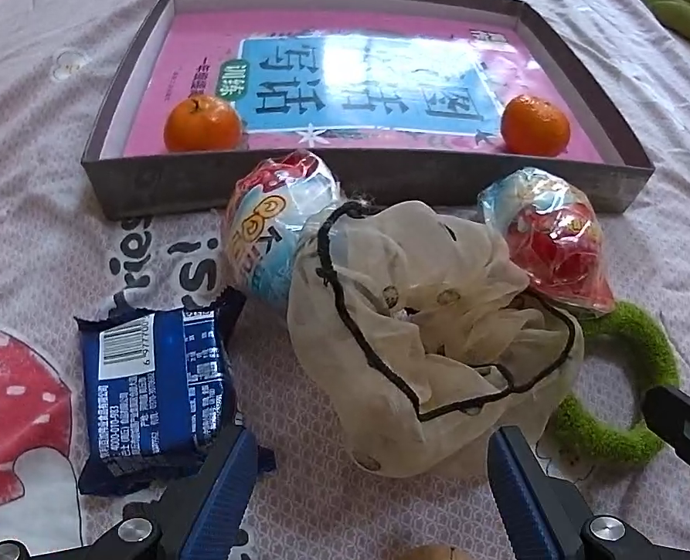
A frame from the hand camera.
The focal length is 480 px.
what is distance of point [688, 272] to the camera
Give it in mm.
227 millimetres.
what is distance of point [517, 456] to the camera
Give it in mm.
97 millimetres.
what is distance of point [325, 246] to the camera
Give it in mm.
117 millimetres.
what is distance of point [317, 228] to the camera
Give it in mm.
123 millimetres.
